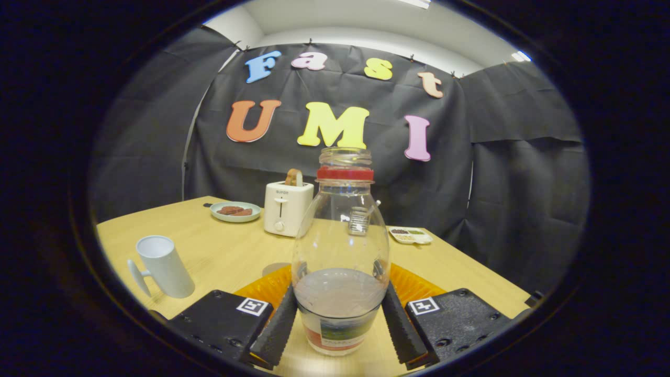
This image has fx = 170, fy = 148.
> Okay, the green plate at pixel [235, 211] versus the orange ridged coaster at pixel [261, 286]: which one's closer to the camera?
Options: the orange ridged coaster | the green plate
the orange ridged coaster
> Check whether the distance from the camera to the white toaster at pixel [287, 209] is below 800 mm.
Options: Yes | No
Yes
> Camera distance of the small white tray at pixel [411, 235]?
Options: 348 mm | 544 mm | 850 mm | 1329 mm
544 mm
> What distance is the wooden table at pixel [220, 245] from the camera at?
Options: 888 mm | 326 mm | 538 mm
326 mm
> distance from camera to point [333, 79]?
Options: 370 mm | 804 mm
804 mm
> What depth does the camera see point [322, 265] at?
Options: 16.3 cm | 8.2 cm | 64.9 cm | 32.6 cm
8.2 cm
